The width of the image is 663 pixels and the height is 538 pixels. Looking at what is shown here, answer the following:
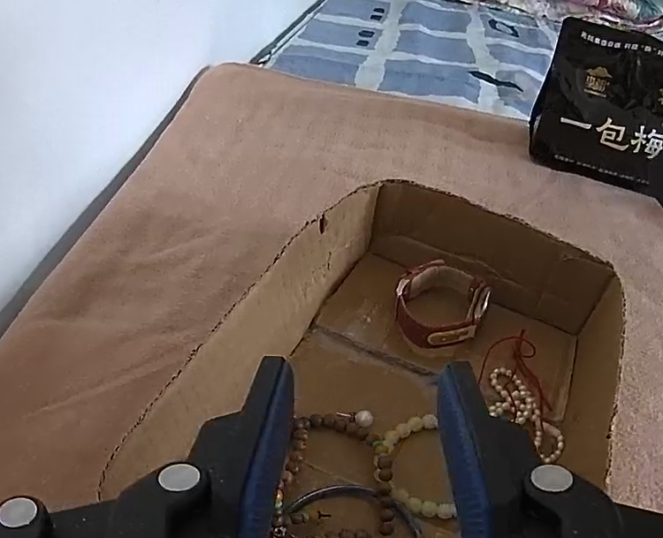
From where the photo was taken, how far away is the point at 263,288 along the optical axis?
267 mm

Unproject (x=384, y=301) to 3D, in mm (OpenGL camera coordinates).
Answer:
(33, -20, -337)

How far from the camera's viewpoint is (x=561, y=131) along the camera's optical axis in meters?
0.474

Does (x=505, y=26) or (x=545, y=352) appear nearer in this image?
(x=545, y=352)

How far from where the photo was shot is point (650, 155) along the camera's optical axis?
0.451 meters

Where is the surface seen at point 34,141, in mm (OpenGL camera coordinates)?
(-200, 82, -319)

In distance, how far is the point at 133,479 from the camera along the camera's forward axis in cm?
19.1

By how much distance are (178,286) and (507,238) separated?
0.686 ft

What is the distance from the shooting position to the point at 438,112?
54.0 cm

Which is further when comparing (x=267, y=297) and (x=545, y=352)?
(x=545, y=352)

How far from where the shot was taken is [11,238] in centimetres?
31.6

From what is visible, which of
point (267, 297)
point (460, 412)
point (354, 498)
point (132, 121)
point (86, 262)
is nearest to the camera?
point (460, 412)

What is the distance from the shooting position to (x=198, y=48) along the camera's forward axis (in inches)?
20.92

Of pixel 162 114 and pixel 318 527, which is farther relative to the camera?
pixel 162 114

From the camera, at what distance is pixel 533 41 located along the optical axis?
0.860 meters

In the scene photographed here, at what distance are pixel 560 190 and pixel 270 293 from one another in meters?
0.321

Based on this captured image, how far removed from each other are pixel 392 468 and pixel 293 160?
0.958ft

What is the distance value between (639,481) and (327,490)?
173mm

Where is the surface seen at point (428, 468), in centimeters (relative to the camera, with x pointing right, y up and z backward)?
(4.7, -10.0, -25.7)

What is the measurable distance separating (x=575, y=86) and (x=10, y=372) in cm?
49.9

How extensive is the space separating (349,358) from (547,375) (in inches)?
4.67

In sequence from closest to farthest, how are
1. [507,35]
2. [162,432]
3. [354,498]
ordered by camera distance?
[162,432], [354,498], [507,35]

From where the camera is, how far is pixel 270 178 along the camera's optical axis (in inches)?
17.39
